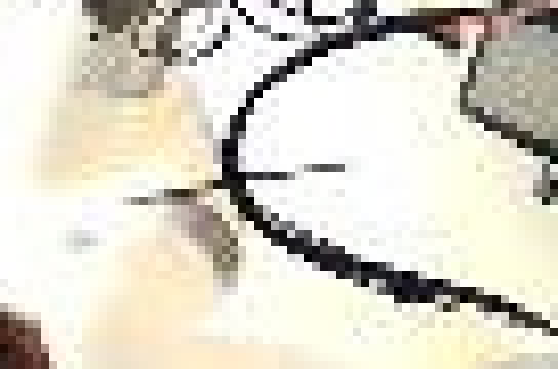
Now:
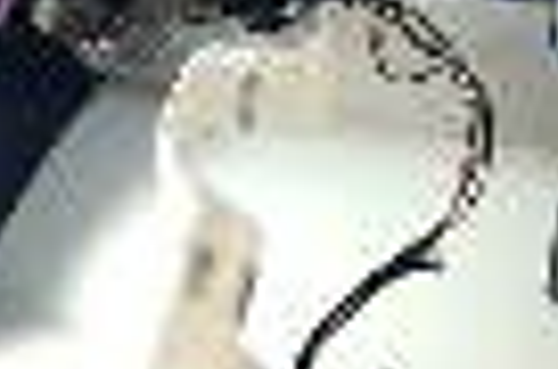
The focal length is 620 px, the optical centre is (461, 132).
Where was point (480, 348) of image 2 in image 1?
[382, 146]
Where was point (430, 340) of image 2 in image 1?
[334, 131]
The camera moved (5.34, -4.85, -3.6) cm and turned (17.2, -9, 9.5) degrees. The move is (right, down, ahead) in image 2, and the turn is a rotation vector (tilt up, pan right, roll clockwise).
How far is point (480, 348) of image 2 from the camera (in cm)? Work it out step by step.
In image 1: (382, 146)
Lens distortion: too large to triangulate
Depth ≈ 200.8 cm
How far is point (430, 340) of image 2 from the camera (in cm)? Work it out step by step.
In image 1: (334, 131)
Lens distortion: too large to triangulate
Depth ≈ 201.1 cm
